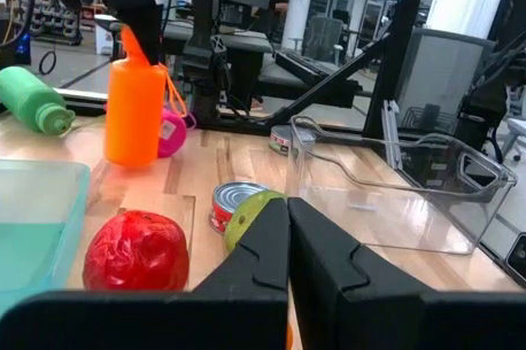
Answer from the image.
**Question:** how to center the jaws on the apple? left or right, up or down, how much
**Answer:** left by 95mm / down by 108mm

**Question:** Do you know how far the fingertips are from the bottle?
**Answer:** 411mm

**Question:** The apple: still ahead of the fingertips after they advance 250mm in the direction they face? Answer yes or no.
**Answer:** no

